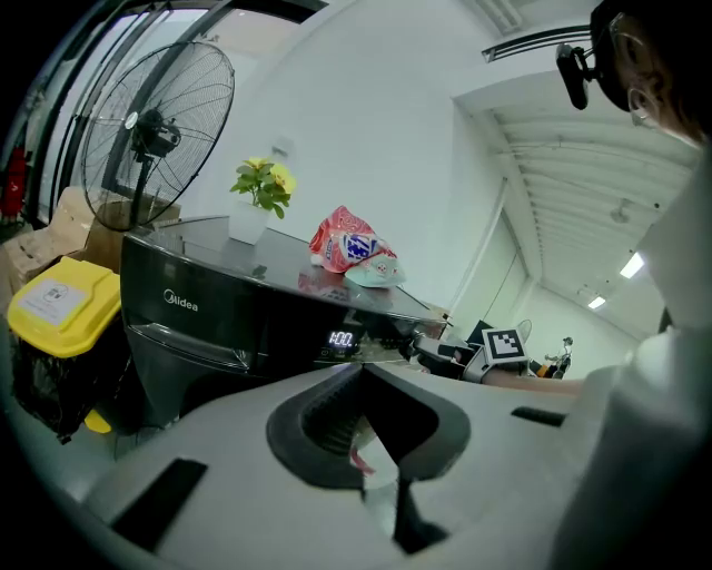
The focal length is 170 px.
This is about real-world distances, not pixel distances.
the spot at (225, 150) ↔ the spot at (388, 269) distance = 95.1 centimetres
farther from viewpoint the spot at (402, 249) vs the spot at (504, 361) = the spot at (402, 249)
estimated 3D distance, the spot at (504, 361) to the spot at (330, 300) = 26.4 centimetres
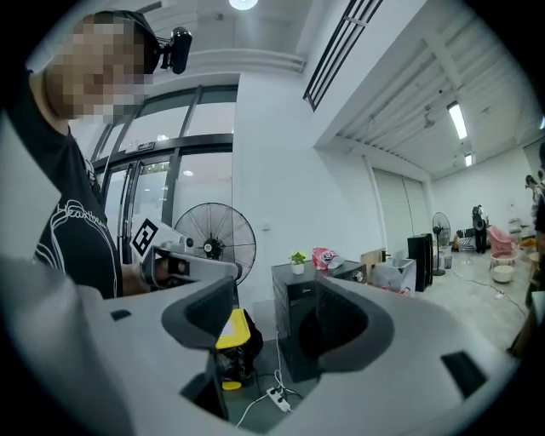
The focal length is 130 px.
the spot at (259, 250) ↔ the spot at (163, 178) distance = 177.6 centimetres
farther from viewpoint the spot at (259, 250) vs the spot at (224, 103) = the spot at (224, 103)
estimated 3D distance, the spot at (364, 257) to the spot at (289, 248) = 119.2 centimetres
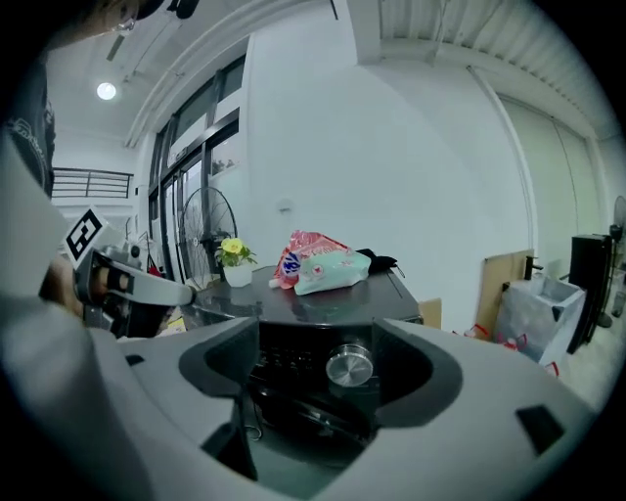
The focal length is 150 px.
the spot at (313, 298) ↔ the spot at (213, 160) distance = 226.7 centimetres
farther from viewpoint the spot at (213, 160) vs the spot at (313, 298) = the spot at (213, 160)
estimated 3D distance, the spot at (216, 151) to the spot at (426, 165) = 232.7 centimetres
